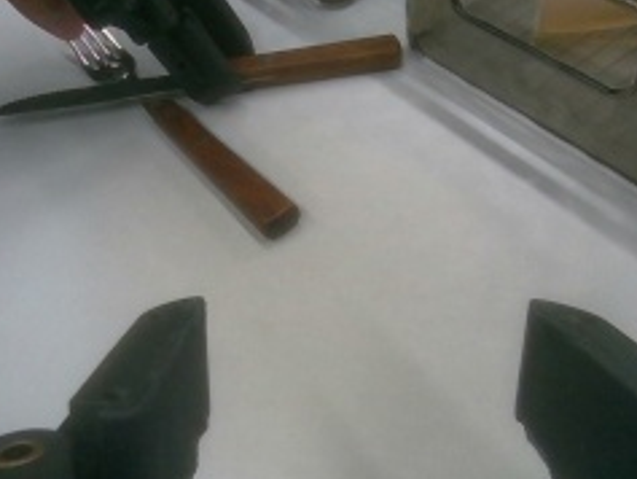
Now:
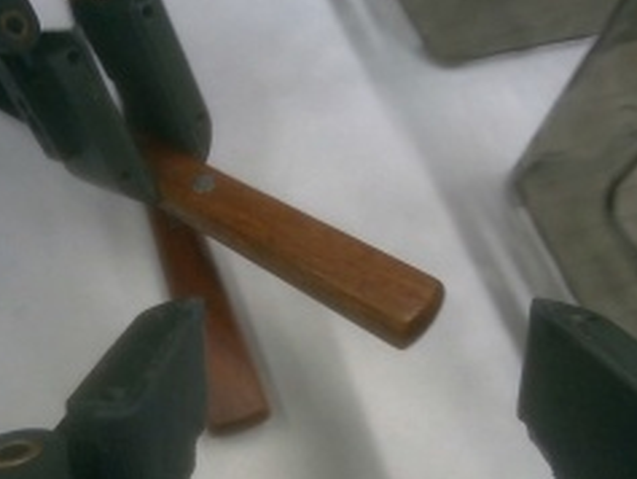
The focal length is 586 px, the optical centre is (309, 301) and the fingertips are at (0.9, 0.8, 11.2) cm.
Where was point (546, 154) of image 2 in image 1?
[425, 24]
